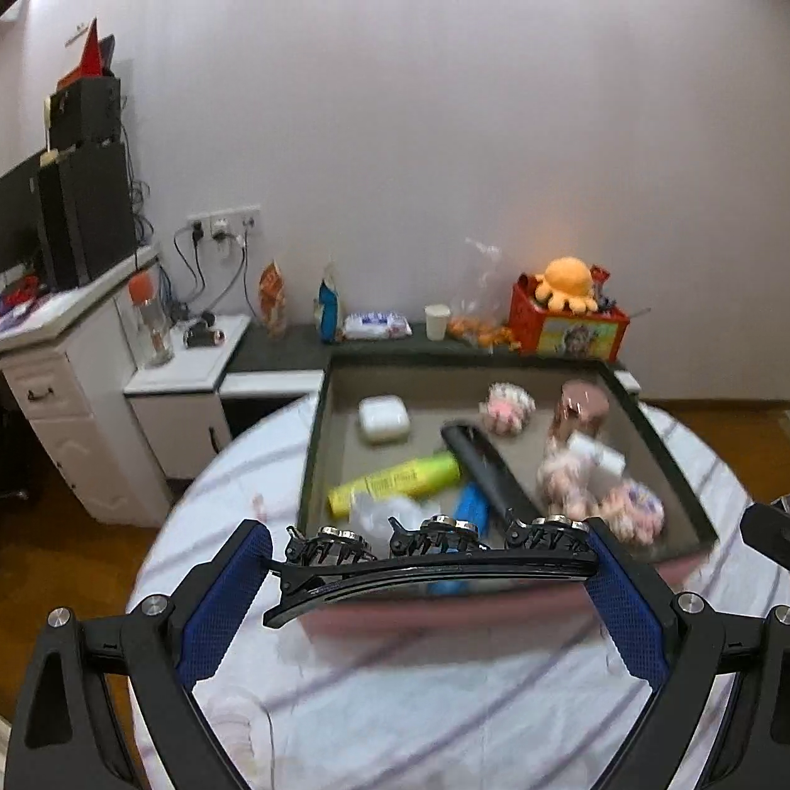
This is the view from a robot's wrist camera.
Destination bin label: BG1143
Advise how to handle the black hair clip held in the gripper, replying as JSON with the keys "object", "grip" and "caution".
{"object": "black hair clip", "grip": "hold it gently by both ends", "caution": "avoid squeezing hard enough to bend or snap it"}

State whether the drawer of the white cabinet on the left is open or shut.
shut

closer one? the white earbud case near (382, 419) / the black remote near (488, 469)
the black remote

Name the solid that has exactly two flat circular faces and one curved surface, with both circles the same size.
That solid is a cylinder.

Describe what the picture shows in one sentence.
A gripper holds a black hair clip above a round table with an open box of assorted small items, with a cabinet, black speakers and a low shelf of household things against the wall behind.

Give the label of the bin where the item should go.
BG1143

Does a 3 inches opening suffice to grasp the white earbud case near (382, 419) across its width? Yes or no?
yes

